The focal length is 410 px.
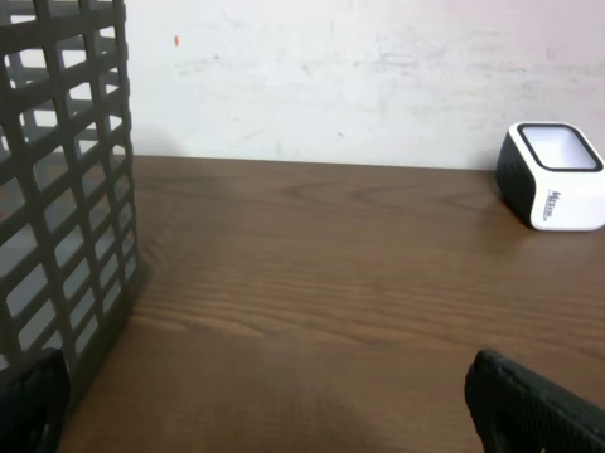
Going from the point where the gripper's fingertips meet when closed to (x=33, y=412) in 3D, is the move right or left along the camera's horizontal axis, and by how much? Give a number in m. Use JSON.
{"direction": "left", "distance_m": 0.045}

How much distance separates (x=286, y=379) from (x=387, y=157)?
398 millimetres

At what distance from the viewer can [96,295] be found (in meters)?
0.253

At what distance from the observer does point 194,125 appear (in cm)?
57.8

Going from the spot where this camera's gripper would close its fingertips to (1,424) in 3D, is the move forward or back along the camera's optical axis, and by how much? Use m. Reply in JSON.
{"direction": "back", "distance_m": 0.026}

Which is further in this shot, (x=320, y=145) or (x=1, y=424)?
(x=320, y=145)

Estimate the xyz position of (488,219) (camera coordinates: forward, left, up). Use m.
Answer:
(0.485, -0.210, 0.008)

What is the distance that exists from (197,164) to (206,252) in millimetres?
218

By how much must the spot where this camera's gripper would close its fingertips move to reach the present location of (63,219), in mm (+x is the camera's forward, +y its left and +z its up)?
(109, 116, 38)

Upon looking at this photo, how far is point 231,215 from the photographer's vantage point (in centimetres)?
47.2

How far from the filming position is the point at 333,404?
0.275 m

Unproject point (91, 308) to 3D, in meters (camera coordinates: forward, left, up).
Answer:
(0.250, 0.135, -0.053)

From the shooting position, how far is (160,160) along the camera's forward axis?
23.42 inches

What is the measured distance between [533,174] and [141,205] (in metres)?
0.441

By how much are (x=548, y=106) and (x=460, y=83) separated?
121 mm

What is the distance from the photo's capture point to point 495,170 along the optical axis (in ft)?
1.829

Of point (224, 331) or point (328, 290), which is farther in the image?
point (328, 290)

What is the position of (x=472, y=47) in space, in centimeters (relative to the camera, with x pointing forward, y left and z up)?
(52.4, -20.8, 22.2)

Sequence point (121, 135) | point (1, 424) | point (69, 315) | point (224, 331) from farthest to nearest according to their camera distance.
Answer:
point (224, 331), point (121, 135), point (69, 315), point (1, 424)

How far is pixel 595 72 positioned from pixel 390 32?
0.261 m

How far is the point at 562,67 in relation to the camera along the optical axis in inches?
21.07

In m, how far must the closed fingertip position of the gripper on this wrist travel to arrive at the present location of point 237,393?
0.203

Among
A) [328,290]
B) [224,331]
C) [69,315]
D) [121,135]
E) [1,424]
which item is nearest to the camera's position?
[1,424]

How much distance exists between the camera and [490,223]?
0.480 meters

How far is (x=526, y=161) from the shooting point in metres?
0.465

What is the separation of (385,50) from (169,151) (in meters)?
0.331
